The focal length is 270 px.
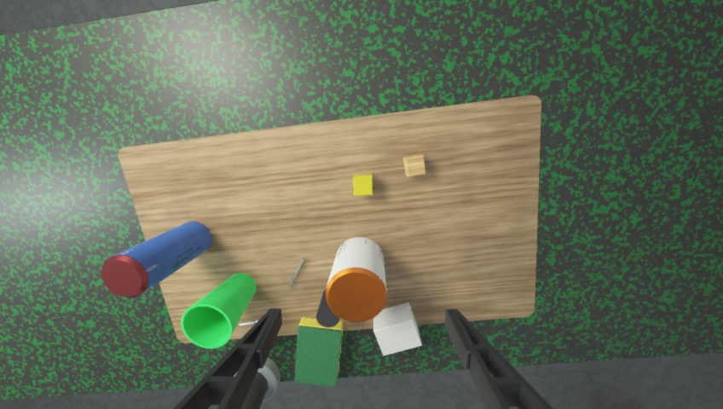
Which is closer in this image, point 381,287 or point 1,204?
point 381,287

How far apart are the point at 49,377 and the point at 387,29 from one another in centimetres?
84.8

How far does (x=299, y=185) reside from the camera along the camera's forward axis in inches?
15.93

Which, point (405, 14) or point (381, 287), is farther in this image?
point (405, 14)

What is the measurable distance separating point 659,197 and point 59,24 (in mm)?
2040

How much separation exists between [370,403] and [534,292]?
1.556m

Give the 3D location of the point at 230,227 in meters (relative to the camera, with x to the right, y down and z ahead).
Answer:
(-0.205, 0.035, 0.425)

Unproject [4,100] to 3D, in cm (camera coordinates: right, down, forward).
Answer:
(-51.6, -15.0, 39.2)

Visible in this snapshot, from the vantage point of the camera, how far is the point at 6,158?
0.412m

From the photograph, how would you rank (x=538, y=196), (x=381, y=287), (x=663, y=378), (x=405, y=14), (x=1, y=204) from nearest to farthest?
1. (x=381, y=287)
2. (x=405, y=14)
3. (x=538, y=196)
4. (x=1, y=204)
5. (x=663, y=378)

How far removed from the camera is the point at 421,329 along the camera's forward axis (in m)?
0.456

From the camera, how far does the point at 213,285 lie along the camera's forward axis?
0.450 meters

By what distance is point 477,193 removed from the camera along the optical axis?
15.66 inches

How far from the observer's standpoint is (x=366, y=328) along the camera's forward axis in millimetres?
459

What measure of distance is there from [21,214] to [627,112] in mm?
915

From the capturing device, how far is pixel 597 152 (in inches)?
14.89

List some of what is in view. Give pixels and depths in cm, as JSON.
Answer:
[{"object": "cup", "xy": [211, 320], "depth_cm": 39.2}, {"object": "cylinder", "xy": [326, 313], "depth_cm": 39.1}, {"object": "box", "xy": [396, 329], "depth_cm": 40.4}, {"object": "can", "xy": [357, 281], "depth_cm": 31.7}, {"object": "block", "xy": [362, 185], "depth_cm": 37.5}]

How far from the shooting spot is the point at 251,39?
361mm
